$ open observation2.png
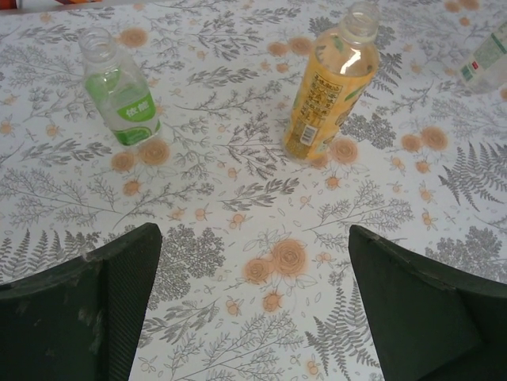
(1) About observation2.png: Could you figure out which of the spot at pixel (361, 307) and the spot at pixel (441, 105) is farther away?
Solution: The spot at pixel (441, 105)
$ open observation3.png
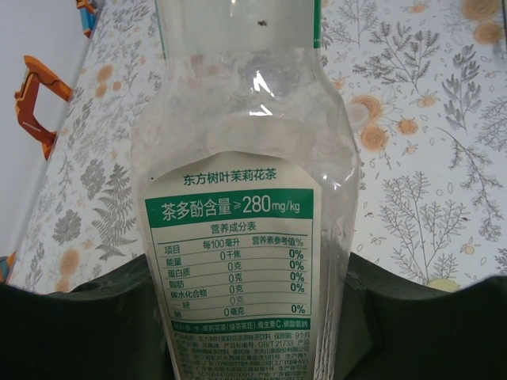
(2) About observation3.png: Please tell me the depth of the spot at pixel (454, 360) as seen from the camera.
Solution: 1.8 inches
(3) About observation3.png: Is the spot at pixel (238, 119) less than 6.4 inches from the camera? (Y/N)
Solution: Y
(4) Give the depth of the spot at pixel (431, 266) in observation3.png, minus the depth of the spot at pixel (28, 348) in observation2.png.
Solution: 9.5 inches
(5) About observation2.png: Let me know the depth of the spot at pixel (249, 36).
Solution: 19.6 inches
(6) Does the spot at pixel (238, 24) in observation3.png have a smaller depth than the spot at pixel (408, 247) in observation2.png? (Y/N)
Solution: Y
